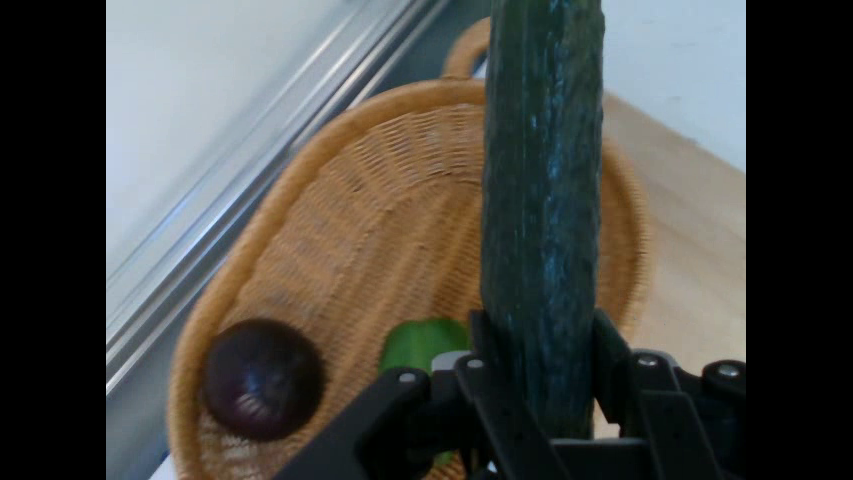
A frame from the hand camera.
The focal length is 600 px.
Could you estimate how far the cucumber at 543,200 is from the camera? 157 mm, roughly.
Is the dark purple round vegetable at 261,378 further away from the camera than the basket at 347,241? no
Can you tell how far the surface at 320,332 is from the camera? It's roughly 466 mm from the lens.
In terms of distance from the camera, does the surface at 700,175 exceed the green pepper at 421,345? yes
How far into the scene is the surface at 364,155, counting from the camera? 487 mm, roughly.
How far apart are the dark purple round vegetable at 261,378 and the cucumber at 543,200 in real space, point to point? About 282 mm, straight-line.
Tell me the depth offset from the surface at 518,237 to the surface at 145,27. 330 mm behind.
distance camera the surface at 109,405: It's 571 mm away.
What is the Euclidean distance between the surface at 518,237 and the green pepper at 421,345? About 234 mm.
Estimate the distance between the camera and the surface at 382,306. Roughly 465 mm from the viewpoint.
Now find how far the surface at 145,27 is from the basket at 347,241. I'd say 236 mm.
